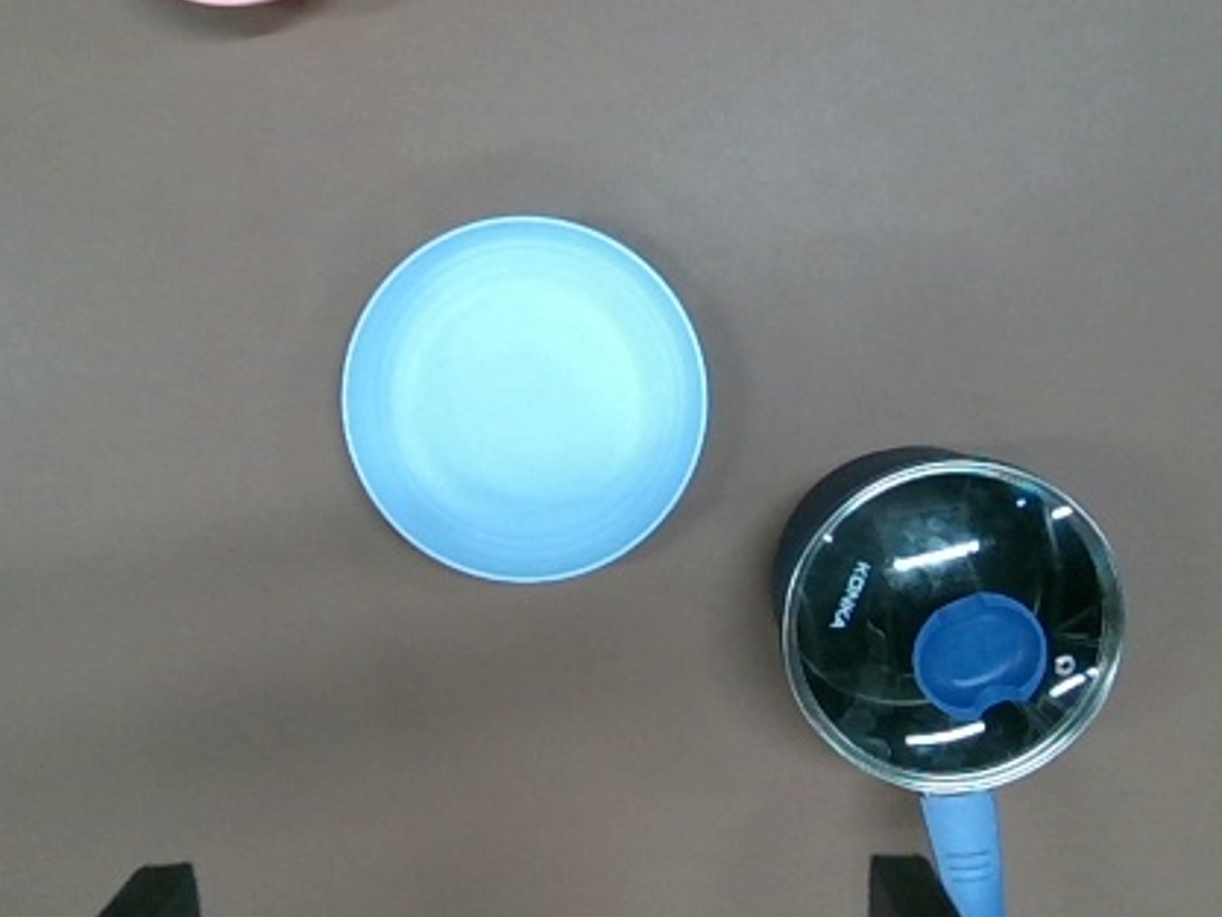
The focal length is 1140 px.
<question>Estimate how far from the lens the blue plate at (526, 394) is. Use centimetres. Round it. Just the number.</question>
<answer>64</answer>
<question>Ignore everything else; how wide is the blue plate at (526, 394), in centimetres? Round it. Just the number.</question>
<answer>20</answer>
